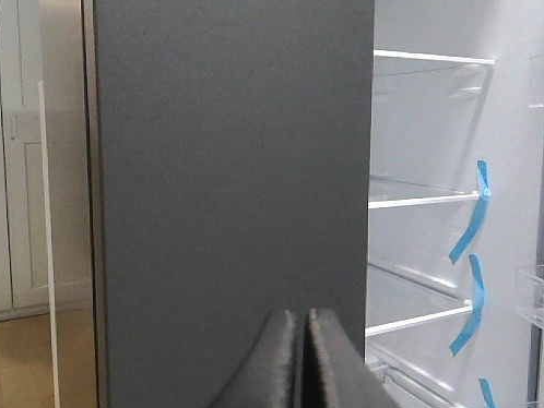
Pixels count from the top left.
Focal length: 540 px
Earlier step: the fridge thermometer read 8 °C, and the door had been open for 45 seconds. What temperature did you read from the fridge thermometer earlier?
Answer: 8 °C
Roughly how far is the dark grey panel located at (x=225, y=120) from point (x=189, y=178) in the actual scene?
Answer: Approx. 86 millimeters
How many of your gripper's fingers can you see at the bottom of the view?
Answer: Two fingers.
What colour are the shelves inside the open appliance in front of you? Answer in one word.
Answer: White
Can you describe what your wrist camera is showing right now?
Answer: I see a large, flat dark panel filling the middle of the view, which looks like the outside of a fridge door. To the right is a white interior with shelves and some strips of tape, and to the left are pale cupboard doors above a wood-coloured floor. The dark tips of my gripper are at the bottom of the image.
